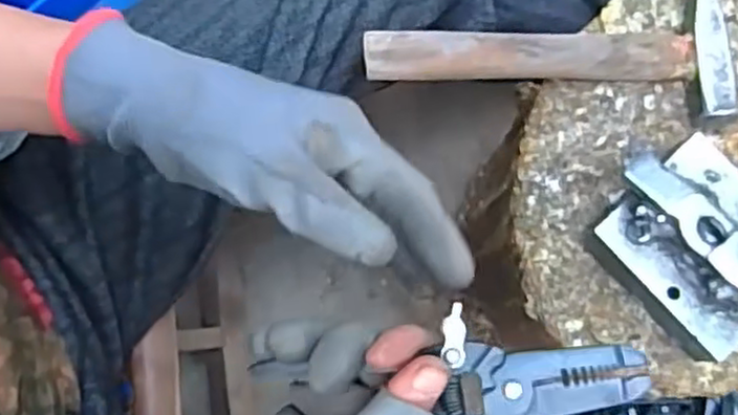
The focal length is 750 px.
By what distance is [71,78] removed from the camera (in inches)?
11.82

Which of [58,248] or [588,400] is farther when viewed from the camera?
[58,248]

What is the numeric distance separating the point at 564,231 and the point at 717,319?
0.300 feet

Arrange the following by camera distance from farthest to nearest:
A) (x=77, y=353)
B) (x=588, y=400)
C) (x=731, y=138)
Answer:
(x=731, y=138), (x=77, y=353), (x=588, y=400)

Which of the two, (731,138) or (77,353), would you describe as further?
(731,138)

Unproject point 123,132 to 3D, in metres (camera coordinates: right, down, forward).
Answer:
(-0.100, -0.031, 0.305)

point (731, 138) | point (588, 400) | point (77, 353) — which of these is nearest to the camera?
point (588, 400)

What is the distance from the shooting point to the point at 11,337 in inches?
14.21

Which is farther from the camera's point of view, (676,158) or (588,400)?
(676,158)

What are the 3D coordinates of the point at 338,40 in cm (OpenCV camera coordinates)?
(-1.9, -10.4, 46.5)

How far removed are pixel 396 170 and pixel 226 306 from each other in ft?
1.526

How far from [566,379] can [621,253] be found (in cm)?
13.1

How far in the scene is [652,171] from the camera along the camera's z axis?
1.278 feet

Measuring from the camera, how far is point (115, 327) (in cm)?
44.9

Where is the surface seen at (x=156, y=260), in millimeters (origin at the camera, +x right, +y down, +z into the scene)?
(-130, 32, 458)

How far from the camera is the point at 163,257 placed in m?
0.460

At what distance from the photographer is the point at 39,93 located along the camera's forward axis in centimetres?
31.2

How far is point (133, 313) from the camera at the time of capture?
1.510 ft

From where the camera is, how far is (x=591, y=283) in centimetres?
42.3

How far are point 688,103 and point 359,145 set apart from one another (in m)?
0.239

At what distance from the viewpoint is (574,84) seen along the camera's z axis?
0.444 metres

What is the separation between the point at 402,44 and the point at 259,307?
37.5cm

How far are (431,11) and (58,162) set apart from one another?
0.251 meters
